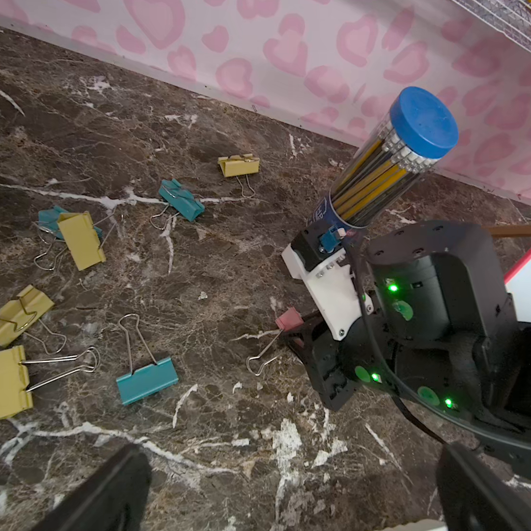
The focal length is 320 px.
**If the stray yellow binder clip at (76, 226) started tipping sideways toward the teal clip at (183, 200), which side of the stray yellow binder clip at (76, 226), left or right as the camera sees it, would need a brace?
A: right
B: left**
A: right

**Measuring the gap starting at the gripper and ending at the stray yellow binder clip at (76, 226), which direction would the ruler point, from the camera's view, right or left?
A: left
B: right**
A: left

